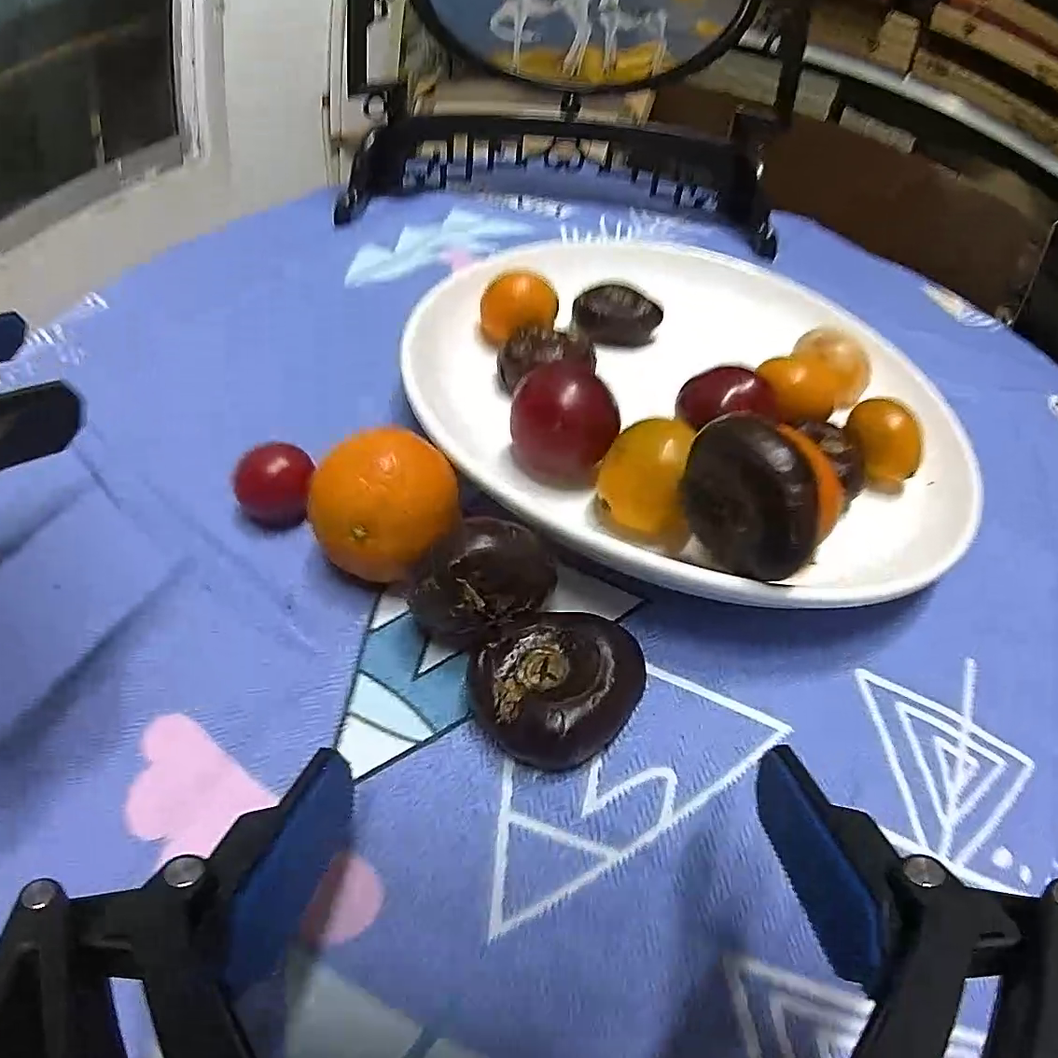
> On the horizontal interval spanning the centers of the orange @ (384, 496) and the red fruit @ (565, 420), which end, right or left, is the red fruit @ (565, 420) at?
right
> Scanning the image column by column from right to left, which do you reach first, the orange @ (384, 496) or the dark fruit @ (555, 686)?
the dark fruit
